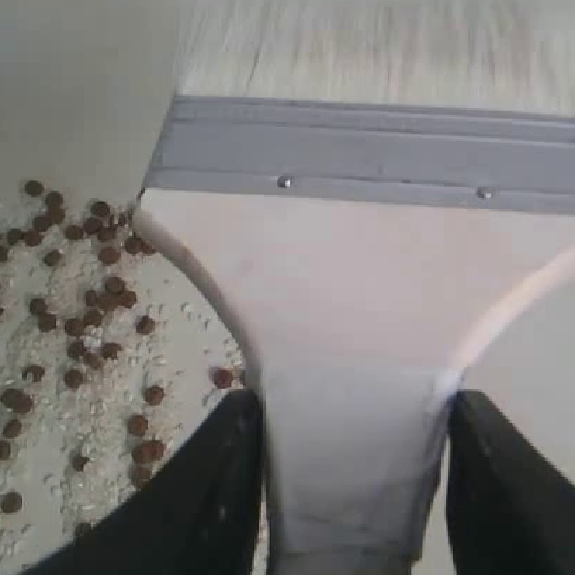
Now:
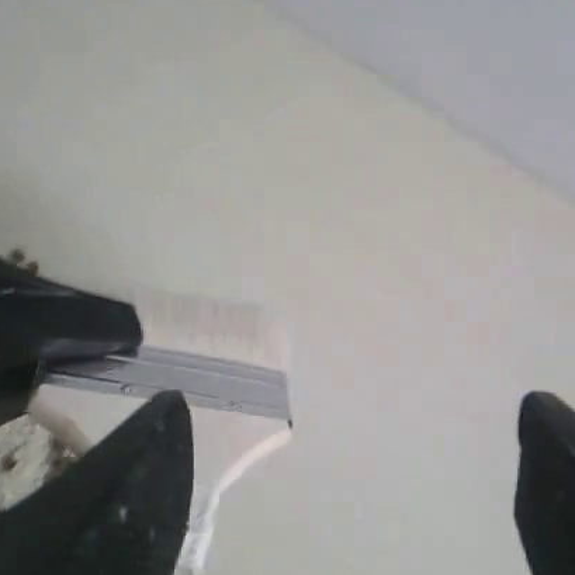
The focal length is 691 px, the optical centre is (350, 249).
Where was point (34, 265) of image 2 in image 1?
[54, 196]
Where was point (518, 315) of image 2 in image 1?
out of view
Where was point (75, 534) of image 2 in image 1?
on the gripper
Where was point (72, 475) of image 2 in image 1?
on the gripper
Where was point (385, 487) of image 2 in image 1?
out of view
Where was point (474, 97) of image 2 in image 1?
out of view
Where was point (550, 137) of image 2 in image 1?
out of view
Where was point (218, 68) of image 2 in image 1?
out of view
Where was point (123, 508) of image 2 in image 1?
on the gripper
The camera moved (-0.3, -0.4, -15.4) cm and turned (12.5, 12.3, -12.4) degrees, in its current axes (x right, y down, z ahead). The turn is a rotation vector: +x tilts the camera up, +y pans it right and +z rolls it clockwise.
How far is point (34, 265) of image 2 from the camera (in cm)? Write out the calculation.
Match in image 1: (54, 196)
Lens distortion: small
With the camera's turn undone = (54, 196) rotated by (-12.5, -12.3, 12.4) degrees = (-136, 262)
Parallax in x = -136 - 34 = -170 px
Pixels from centre = -136 - 350 = -486 px
Depth = (focal length × move right - pixels from centre × move ahead) / parallax = (691 × (-0.3) - (-486) × (-15.4)) / (-170) = (-207.3 - 7484.4) / (-170) = -7691.7 / (-170) = 45.2 cm
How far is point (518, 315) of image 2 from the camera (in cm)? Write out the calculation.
Match in image 1: out of view, so can't triangulate
Estimated depth ≈ 48.6 cm
